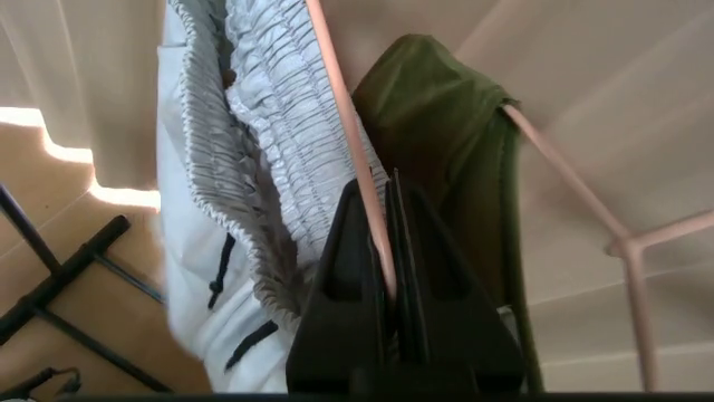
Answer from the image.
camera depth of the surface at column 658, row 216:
41 centimetres
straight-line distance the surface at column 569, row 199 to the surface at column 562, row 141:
9 centimetres
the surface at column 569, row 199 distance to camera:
44 centimetres
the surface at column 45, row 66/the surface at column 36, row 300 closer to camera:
The surface at column 45, row 66
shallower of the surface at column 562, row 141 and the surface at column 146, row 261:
The surface at column 562, row 141
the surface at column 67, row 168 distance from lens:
94 centimetres
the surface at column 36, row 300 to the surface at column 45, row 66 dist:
53 centimetres
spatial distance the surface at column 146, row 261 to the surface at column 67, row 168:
32 centimetres
